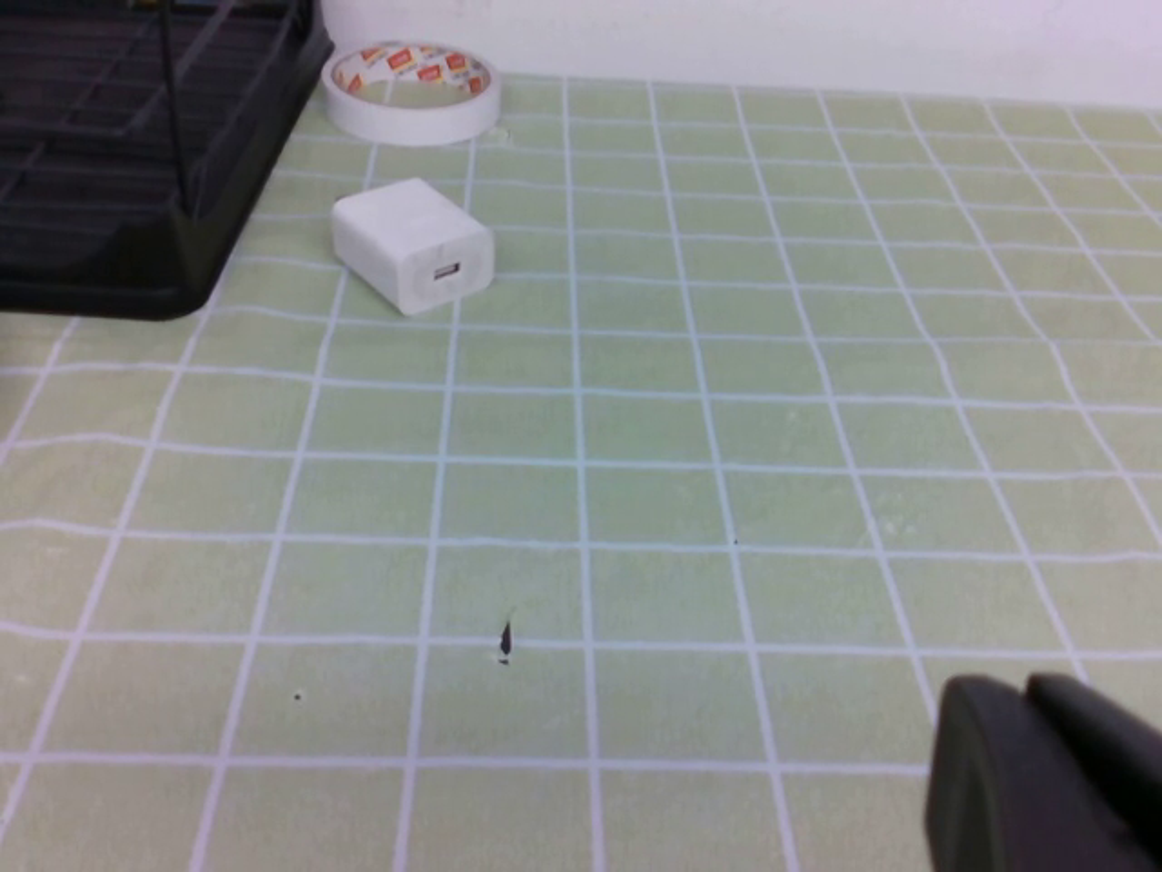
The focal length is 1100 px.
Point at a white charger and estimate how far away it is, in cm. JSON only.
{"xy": [402, 235], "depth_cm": 44.7}
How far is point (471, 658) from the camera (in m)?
0.32
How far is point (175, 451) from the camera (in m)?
0.38
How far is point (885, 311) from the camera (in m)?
0.48
